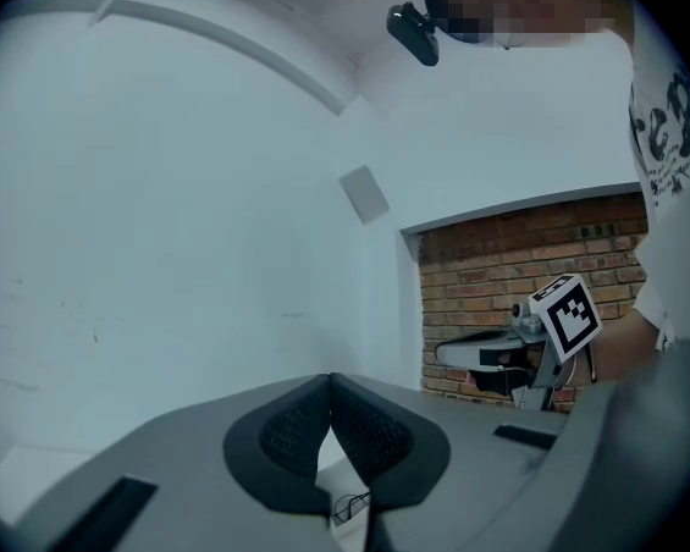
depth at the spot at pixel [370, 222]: 85 centimetres
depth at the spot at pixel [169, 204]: 31 centimetres
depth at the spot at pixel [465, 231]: 76 centimetres
